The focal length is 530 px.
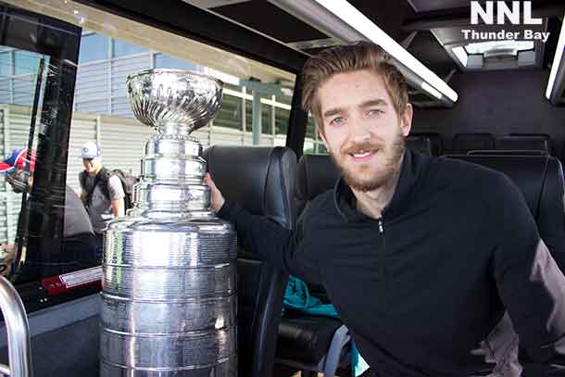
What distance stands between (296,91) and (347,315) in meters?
3.04

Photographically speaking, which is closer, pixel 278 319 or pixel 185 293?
pixel 185 293

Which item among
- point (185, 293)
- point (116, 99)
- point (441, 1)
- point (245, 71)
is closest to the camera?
point (185, 293)

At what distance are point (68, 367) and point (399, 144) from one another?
1393 millimetres

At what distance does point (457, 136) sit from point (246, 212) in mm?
8524

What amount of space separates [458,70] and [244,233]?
28.8 ft

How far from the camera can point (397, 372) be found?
5.77 feet

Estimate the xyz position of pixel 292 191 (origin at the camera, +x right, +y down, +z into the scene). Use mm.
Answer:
(39, 11, 2152)

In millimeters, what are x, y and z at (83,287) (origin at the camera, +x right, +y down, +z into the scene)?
(-790, 394, 2113)

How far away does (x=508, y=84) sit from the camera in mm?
9695

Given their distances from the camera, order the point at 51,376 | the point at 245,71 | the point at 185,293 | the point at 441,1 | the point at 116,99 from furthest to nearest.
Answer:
the point at 441,1, the point at 245,71, the point at 116,99, the point at 51,376, the point at 185,293

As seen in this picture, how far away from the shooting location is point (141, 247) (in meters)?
1.50

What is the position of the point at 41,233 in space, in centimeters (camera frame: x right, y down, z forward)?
(-92, 17, 202)

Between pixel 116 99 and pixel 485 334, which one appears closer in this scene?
pixel 485 334

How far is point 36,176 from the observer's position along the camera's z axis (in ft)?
6.44

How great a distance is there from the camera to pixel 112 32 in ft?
7.73

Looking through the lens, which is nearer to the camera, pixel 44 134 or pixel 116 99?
pixel 44 134

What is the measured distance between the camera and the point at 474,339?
1655mm

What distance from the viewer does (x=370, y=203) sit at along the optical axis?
1749 mm

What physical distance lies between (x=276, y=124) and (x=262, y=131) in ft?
1.10

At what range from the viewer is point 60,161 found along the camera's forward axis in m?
2.04

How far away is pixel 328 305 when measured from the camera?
2881 mm

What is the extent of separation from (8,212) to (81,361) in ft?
1.97
